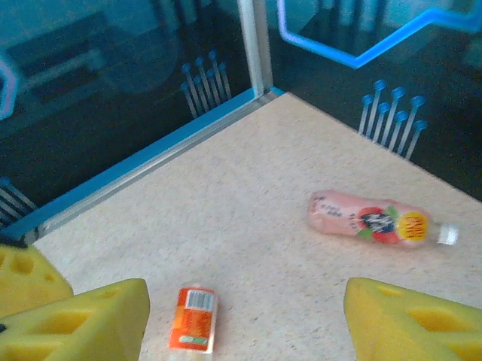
- Tell me whether the pink bottle is left or right of the end effector.
- Easy: right.
- What depth would a depth sensor at the camera report for the pink bottle (inches)?
- 17.2 inches from the camera.
